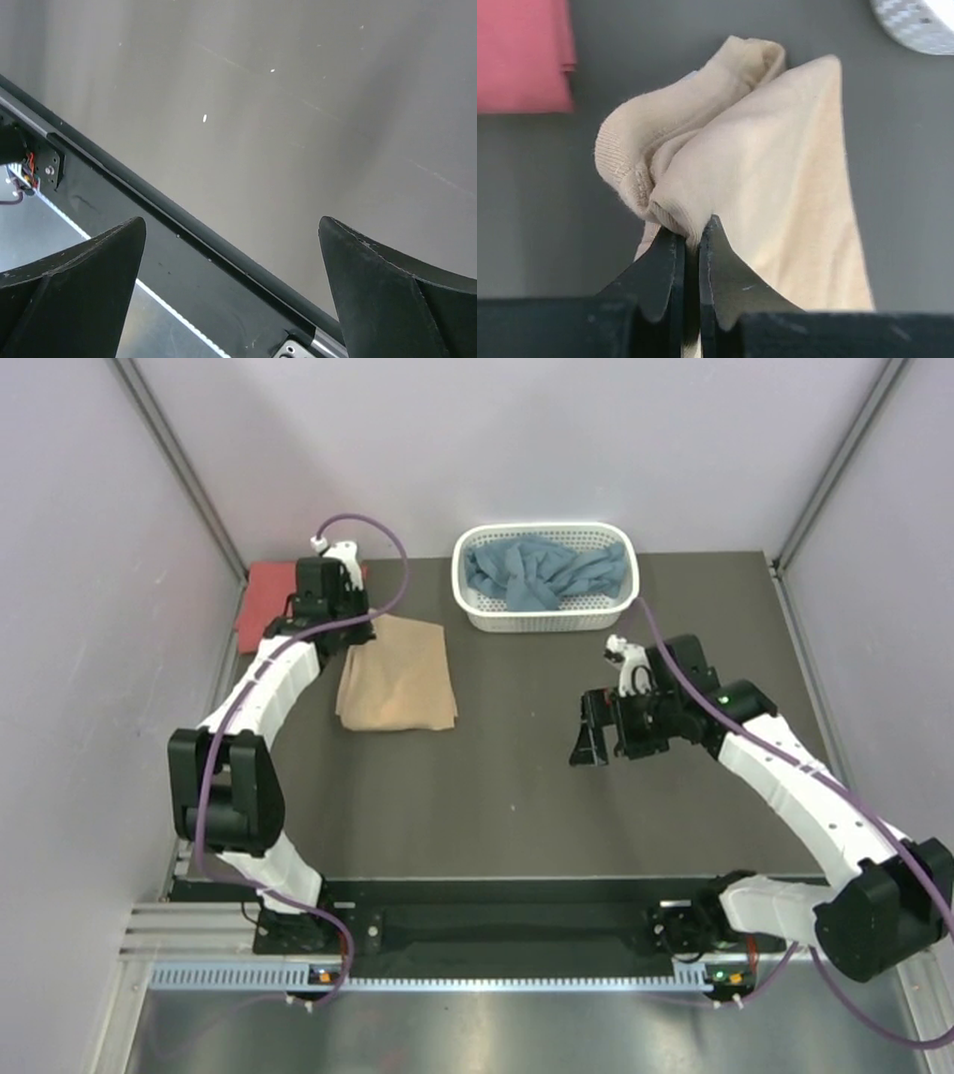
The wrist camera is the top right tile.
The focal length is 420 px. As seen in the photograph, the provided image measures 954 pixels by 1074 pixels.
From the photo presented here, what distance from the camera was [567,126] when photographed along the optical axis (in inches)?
11.33

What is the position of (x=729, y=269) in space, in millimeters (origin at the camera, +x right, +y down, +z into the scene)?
(3, 20, 95)

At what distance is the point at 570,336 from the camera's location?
0.032 meters

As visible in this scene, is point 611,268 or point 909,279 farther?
point 909,279

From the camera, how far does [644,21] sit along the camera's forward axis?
29.7 cm

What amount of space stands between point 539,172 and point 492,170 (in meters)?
0.032

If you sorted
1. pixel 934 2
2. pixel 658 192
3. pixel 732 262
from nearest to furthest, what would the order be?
pixel 732 262
pixel 658 192
pixel 934 2

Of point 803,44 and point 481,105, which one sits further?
point 803,44

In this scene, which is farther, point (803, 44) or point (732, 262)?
point (803, 44)

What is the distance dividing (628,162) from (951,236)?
11.35 inches

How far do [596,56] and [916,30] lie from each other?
21.9 centimetres

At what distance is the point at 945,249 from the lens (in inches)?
13.12

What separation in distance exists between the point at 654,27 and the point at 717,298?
0.260 m

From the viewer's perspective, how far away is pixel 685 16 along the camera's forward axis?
301 millimetres

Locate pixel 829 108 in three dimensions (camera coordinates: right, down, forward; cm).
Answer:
(7.6, -4.8, 28.7)

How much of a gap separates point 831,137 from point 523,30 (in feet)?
0.696

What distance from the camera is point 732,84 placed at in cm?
26.5

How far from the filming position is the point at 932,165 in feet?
1.094

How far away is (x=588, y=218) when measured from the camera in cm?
29.1

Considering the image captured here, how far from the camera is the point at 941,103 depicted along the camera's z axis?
0.334 m

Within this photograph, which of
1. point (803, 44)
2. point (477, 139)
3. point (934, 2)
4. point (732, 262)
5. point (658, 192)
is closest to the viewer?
point (732, 262)

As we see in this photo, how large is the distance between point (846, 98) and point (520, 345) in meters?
0.320

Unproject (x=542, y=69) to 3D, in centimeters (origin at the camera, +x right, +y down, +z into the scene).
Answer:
(-10.9, -6.9, 25.4)
